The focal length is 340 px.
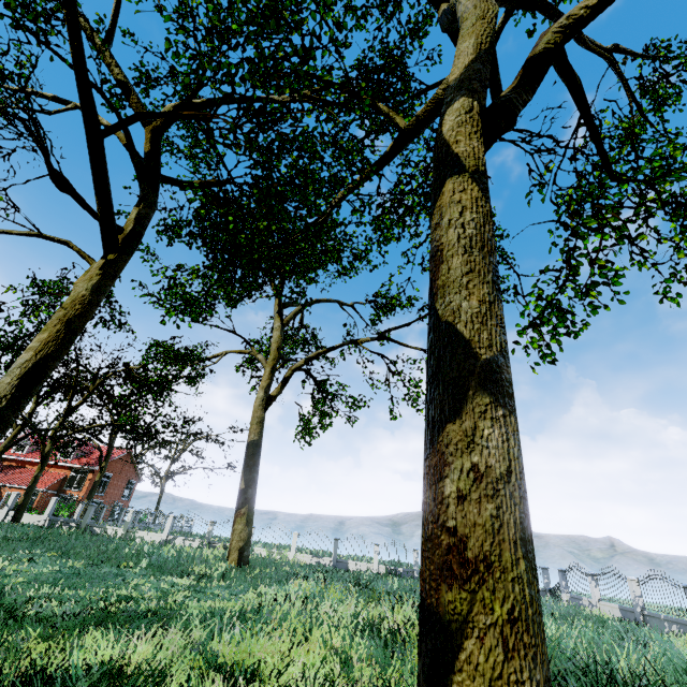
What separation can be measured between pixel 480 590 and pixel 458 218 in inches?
144

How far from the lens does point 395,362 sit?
25922mm

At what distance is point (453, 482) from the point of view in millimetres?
2906

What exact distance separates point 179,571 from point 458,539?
55.0 feet

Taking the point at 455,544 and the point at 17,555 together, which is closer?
the point at 455,544

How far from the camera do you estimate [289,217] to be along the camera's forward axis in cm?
970

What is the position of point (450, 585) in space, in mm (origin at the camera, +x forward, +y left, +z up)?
(2619, -814, -1846)

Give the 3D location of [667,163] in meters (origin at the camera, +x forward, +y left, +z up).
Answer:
(14.45, -13.62, 7.57)

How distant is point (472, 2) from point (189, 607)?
15502 millimetres

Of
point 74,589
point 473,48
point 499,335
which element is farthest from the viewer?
point 74,589

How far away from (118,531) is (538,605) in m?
32.5

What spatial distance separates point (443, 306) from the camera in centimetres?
371

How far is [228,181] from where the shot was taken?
13375mm

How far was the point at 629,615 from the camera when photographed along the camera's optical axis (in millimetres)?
17609

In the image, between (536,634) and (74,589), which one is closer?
(536,634)

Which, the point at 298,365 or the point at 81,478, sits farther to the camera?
the point at 81,478

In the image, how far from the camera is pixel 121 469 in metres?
46.1

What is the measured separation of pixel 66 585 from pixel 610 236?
17.8m

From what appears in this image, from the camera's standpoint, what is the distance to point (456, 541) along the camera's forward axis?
8.93 ft

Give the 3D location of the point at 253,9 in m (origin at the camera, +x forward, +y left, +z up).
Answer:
(8.70, 2.27, 8.46)

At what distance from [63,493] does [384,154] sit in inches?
1987

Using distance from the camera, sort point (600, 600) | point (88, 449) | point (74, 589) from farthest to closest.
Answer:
point (88, 449) > point (600, 600) > point (74, 589)

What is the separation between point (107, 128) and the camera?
8.38 meters
